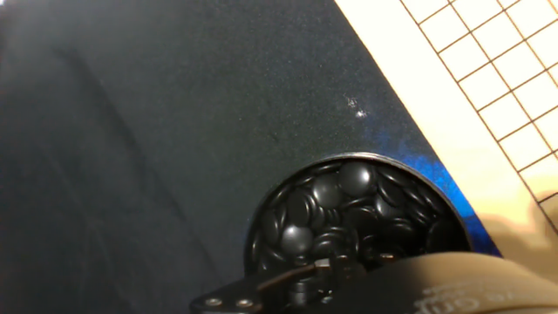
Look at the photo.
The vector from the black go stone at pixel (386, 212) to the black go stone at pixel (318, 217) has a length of 0.040 m.
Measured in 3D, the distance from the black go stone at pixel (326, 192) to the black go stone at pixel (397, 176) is 0.042 m.
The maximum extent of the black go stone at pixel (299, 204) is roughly 0.022 m.
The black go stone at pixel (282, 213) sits 0.239 m from the camera.
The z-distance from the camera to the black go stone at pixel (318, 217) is 0.238 m.
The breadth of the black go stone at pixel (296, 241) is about 0.018 m.
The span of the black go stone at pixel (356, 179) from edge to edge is 0.021 m.
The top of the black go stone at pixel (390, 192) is 0.045 m above the table.
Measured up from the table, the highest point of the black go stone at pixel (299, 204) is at 0.042 m.
